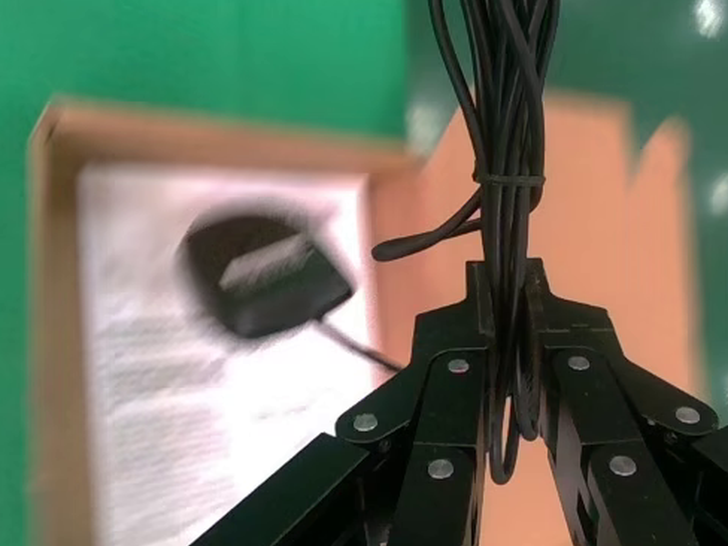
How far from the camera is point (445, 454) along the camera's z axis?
0.092 m

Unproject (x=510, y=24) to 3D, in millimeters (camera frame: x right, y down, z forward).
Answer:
(29, -48, 124)

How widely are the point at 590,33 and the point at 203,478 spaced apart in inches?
16.92

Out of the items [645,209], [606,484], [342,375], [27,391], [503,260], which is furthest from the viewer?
[645,209]

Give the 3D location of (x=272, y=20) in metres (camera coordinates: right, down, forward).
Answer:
(-0.050, -0.144, 0.382)

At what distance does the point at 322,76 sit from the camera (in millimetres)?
397

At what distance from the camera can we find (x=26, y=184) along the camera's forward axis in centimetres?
30.6

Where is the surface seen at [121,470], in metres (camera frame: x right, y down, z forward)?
(-0.109, 0.091, 0.317)

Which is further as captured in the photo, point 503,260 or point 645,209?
point 645,209

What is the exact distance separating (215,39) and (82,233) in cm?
12.5

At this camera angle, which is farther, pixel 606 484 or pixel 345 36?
pixel 345 36

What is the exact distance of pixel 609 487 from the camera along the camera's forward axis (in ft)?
0.262

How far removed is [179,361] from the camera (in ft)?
1.099

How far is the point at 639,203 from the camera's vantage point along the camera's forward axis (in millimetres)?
490

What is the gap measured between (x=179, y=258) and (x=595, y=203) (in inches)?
11.42

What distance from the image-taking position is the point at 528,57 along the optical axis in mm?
124

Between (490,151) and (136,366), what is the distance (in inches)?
9.42

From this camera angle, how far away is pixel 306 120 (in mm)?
388

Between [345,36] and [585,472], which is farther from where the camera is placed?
[345,36]

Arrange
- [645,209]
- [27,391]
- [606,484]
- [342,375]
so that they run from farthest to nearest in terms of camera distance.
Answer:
[645,209], [342,375], [27,391], [606,484]

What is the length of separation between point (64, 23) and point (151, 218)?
95 millimetres

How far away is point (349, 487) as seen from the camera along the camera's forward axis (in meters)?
0.092

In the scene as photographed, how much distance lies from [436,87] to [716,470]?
15.61 inches
